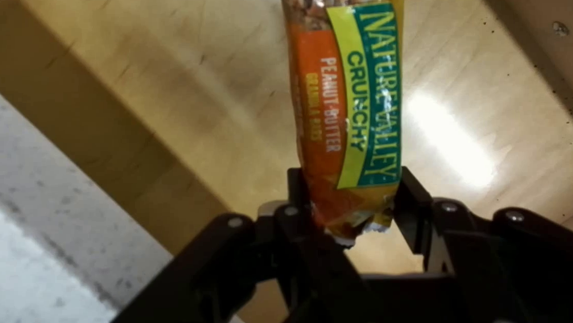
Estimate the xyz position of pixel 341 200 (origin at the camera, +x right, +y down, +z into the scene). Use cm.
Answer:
(2.1, 1.5, 14.6)

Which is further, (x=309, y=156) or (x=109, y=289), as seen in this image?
(x=309, y=156)

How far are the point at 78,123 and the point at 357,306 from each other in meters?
0.24

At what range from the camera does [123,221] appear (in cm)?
13.3

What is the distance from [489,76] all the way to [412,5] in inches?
2.53

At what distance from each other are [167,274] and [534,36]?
0.24 m

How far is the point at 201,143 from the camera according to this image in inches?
9.82

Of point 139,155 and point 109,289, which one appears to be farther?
point 139,155

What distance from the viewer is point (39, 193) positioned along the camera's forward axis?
112mm

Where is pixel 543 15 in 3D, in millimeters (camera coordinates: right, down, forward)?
(134, -76, 196)

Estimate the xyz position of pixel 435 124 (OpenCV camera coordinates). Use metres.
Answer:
(0.095, -0.024, 0.240)

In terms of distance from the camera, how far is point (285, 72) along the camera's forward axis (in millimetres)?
234

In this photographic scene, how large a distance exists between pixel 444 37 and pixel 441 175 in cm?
8.7

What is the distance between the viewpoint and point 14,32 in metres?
0.23

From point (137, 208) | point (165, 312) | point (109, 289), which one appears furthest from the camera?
point (137, 208)

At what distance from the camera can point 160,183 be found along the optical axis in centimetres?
25.8

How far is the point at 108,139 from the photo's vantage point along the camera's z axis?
251 mm

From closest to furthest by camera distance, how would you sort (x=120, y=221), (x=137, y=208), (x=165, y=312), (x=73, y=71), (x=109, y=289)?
(x=165, y=312)
(x=109, y=289)
(x=120, y=221)
(x=73, y=71)
(x=137, y=208)

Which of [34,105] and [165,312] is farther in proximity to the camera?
[34,105]

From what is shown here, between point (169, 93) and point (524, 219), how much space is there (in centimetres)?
20.3

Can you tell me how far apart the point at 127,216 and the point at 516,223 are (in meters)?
0.13

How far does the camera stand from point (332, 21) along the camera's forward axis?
12.1 centimetres

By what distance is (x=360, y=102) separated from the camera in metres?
0.13
